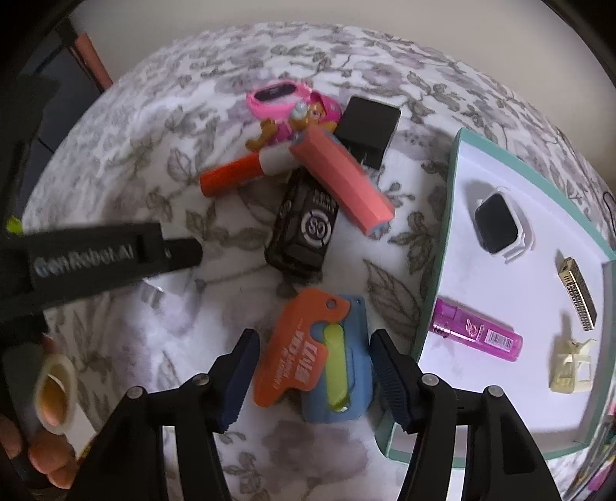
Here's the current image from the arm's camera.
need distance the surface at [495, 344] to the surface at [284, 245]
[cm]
14.2 centimetres

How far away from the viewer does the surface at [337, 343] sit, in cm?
11.2 centimetres

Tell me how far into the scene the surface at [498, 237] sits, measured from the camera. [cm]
12.0 centimetres

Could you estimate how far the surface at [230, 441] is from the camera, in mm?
119 millimetres

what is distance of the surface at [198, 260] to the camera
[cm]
13.3 centimetres

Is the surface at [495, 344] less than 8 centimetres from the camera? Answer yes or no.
no

